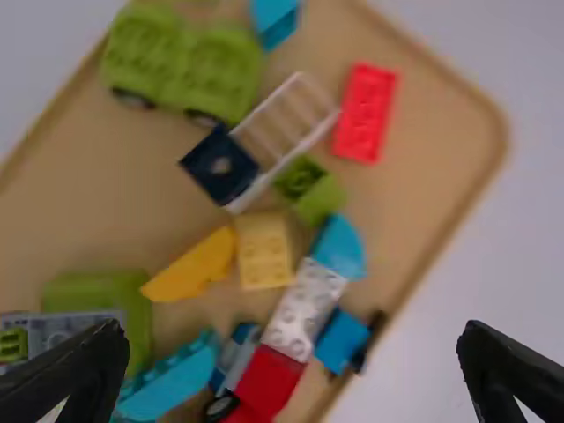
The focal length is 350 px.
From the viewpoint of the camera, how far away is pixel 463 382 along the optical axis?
0.245m

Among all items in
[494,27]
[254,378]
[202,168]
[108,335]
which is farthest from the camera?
[494,27]

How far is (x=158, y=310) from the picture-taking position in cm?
23.6

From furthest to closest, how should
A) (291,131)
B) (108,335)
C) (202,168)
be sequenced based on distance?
(291,131) > (202,168) > (108,335)

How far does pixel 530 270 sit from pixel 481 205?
2.36 inches

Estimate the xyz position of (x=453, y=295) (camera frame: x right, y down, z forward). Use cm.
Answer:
(11.8, 5.8, 24.7)

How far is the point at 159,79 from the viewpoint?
22.2 centimetres

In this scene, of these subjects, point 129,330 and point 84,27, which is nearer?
point 129,330

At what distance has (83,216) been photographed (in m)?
0.238

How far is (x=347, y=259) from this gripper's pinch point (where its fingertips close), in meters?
0.127

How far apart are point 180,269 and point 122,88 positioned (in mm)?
122

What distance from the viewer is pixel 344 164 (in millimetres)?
246

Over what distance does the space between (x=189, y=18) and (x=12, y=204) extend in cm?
17.9

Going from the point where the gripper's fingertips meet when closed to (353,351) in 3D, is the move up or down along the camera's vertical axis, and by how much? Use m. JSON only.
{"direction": "down", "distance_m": 0.051}

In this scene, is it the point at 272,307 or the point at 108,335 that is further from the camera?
the point at 272,307

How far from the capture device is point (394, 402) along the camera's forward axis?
24.2 cm

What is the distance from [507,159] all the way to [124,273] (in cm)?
28.4

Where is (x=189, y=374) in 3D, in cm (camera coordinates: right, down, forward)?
(-5.9, 9.5, 20.4)

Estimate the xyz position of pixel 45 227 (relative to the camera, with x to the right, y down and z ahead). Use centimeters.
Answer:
(-16.9, 0.9, 23.6)

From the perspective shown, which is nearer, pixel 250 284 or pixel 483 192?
pixel 250 284

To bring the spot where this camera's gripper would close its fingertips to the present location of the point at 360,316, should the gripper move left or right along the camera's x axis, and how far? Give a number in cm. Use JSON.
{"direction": "right", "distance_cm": 5.0}

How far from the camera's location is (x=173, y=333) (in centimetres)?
23.6

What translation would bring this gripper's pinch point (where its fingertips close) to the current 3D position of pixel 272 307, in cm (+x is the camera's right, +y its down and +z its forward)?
(-1.2, 2.9, 14.4)

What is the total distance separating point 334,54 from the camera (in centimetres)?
24.9

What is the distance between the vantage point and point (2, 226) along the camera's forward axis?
0.770ft

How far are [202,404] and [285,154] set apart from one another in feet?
0.587

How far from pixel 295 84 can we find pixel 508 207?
0.590 ft
